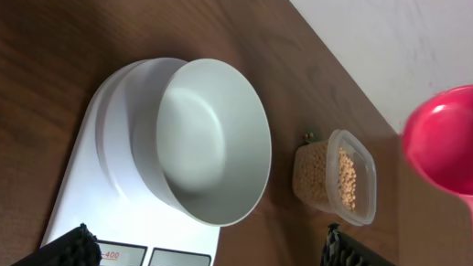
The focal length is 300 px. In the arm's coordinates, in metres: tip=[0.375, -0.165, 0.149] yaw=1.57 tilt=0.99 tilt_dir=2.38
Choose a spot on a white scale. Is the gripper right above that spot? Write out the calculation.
White scale: pixel (158, 246)
Spot straight below the gripper: (52, 223)
Gap right in the picture ≈ 0.081 m
Gap up in the picture ≈ -0.021 m
Picture right, in the arm's axes = (cos(yaw), sin(yaw)) = (cos(1.57), sin(1.57)) = (0.001, 1.000)
Picture up, in the arm's axes = (-sin(yaw), cos(yaw)) = (-1.000, 0.001)
Move = gap right · picture right + gap up · picture up = 0.081 · (0.001, 1.000) + (-0.021) · (-1.000, 0.001) = (0.021, 0.081) m
Goal = tip + move = (0.375, -0.165) + (0.021, 0.081) = (0.396, -0.084) m
Length of the move = √(0.021² + 0.081²) = 0.084 m
Lined up (within 0.02 m)? 0.084 ≥ 0.02, so no
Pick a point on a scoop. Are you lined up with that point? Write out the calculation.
Scoop: pixel (453, 133)
Spot straight below the gripper: (52, 223)
Gap right in the picture ≈ 0.163 m
Gap up in the picture ≈ 0.058 m
Picture right, in the arm's axes = (cos(yaw), sin(yaw)) = (cos(1.57), sin(1.57)) = (0.001, 1.000)
Picture up, in the arm's axes = (-sin(yaw), cos(yaw)) = (-1.000, 0.001)
Move = gap right · picture right + gap up · picture up = 0.163 · (0.001, 1.000) + 0.058 · (-1.000, 0.001) = (-0.058, 0.163) m
Goal = tip + move = (0.375, -0.165) + (-0.058, 0.163) = (0.317, -0.002) m
Length of the move = √((-0.058)² + 0.163²) = 0.173 m
Lined up (within 0.02 m)? 0.173 ≥ 0.02, so no
